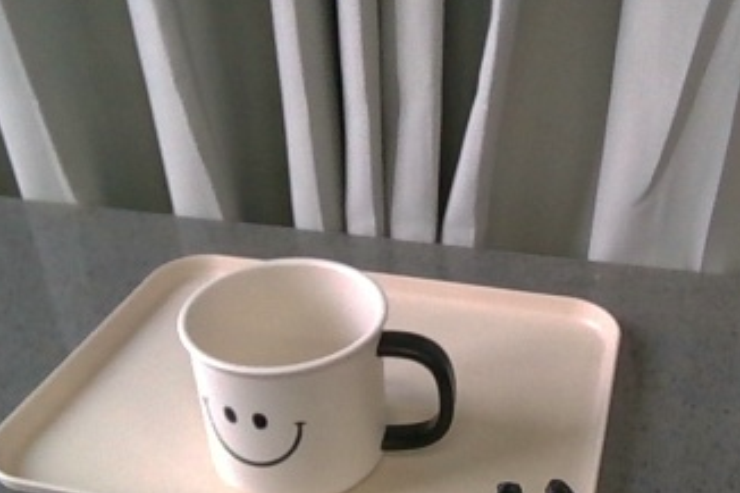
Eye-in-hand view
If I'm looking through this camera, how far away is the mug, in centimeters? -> 47.0cm
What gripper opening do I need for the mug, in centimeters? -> 11.1cm
